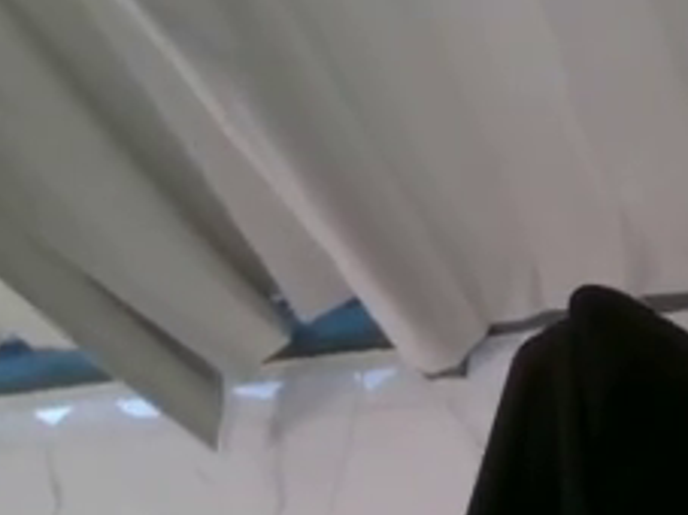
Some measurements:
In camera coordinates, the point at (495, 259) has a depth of 5ft.
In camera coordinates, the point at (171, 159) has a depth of 5ft.
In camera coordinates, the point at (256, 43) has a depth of 4ft.
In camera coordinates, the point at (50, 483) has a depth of 6ft.
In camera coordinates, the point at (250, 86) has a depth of 4ft.
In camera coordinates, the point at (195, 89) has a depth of 4ft.
